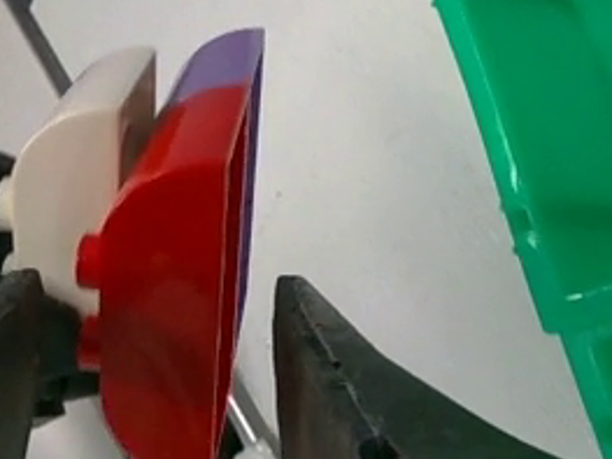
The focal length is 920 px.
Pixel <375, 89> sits 43.1 cm from the camera.
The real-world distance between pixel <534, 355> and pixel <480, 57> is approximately 14.1 cm.
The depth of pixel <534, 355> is 38.5 cm.
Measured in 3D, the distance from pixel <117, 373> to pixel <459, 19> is 19.7 cm.
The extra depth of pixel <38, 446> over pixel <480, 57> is 36.5 cm.
